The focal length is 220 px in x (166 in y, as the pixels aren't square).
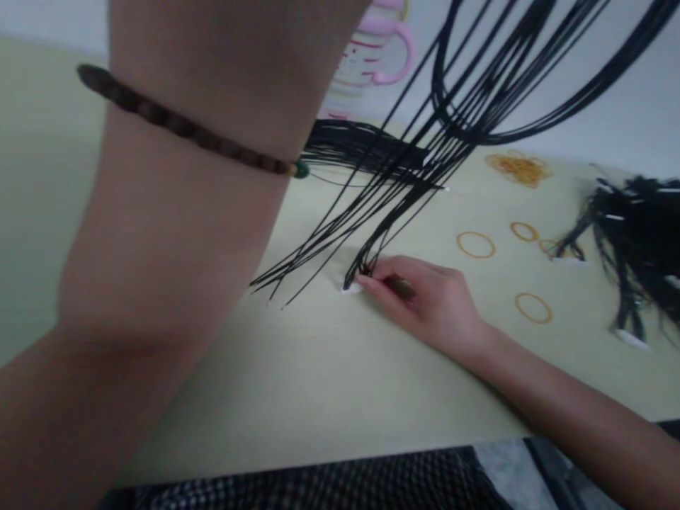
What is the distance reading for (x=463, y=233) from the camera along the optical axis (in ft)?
0.96

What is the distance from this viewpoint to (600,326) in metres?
0.25

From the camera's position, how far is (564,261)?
306mm

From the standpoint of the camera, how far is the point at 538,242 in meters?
0.32

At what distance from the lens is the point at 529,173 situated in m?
0.44

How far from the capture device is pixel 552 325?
0.790 feet

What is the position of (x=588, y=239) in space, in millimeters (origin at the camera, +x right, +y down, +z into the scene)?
(389, -33, 351)

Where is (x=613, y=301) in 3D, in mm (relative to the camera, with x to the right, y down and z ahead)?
(340, 76, 279)

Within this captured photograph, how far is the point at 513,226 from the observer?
32.7 centimetres

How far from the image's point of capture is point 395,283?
19.6 centimetres

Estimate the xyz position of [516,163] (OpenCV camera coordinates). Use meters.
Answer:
(0.356, -0.247, 0.451)

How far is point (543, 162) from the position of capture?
0.49 meters
